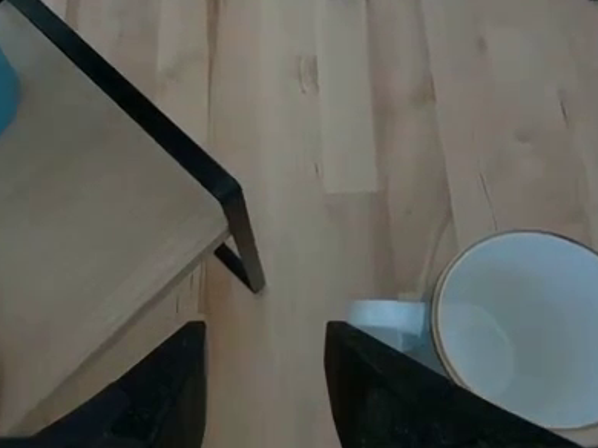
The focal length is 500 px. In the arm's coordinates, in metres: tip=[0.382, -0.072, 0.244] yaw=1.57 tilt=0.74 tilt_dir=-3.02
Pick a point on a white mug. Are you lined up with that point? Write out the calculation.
White mug: pixel (554, 329)
Where the gripper would land if it went straight down: (287, 428)
Error right in the image ≈ 0.137 m
Error up in the image ≈ 0.038 m
Image right, in the arm's axes = (cos(yaw), sin(yaw)) = (cos(1.57), sin(1.57)) = (0.001, 1.000)
Image up, in the arm's axes = (-sin(yaw), cos(yaw)) = (-1.000, 0.001)
Move = error right * image right + error up * image up = 0.137 * (0.001, 1.000) + 0.038 * (-1.000, 0.001) = (-0.038, 0.137) m
Target = tip + move = (0.382, -0.072) + (-0.038, 0.137) = (0.344, 0.065) m
Length of the move = sqrt((-0.038)^2 + 0.137^2) = 0.142 m
Lined up (within 0.02 m)? 0.142 >= 0.02, so no
